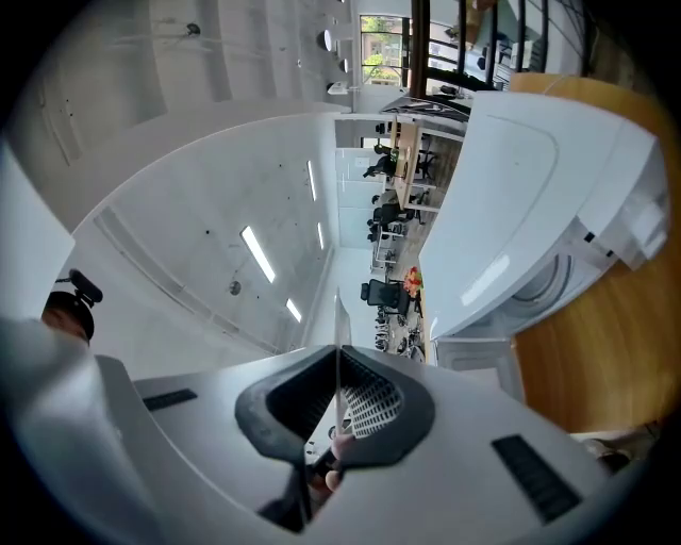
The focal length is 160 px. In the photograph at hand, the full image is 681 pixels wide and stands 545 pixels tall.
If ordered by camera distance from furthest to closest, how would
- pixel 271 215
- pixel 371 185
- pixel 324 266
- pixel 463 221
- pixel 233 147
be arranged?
1. pixel 324 266
2. pixel 371 185
3. pixel 271 215
4. pixel 233 147
5. pixel 463 221

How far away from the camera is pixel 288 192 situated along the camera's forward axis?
410.6 centimetres

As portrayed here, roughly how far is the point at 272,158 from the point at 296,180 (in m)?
1.119

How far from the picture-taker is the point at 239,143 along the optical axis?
2.170 metres

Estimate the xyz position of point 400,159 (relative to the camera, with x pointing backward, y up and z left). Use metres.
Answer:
(-1.792, 1.455, -0.773)

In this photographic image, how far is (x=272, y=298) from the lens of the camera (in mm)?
4288

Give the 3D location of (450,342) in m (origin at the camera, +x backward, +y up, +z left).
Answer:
(-0.297, -0.159, -0.240)

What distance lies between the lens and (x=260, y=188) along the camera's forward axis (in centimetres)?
308.6

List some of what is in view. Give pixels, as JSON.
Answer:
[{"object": "microwave", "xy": [532, 192]}]

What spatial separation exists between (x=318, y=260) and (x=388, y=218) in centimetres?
381.6

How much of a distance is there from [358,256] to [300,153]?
13.113 ft

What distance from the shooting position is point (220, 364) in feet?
7.529

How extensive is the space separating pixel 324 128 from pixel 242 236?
4.088 meters

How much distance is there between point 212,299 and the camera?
2355mm

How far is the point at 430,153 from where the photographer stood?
2.475m

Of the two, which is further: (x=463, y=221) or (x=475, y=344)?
(x=475, y=344)

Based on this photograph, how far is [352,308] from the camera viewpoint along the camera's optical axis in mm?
5380

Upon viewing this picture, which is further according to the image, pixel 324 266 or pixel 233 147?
pixel 324 266
